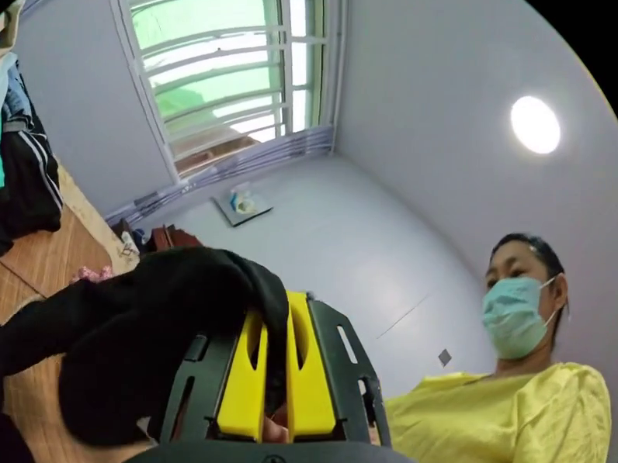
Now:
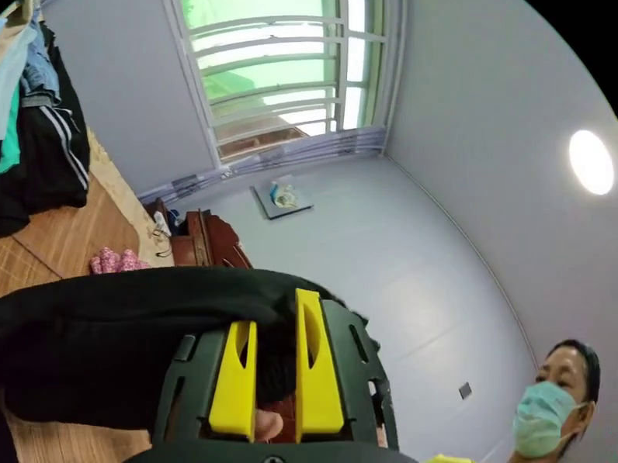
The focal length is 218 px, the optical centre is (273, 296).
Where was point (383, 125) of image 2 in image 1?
[330, 123]
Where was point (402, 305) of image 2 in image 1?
[368, 287]
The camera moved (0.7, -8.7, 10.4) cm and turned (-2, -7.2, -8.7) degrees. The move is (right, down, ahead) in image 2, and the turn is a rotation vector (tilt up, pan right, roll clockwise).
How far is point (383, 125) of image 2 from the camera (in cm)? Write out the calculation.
Match in image 1: (330, 123)
Lens distortion: too large to triangulate
Depth ~ 258.1 cm
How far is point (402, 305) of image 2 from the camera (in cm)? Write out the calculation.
Match in image 1: (368, 287)
Lens distortion: too large to triangulate
Depth ~ 197.4 cm
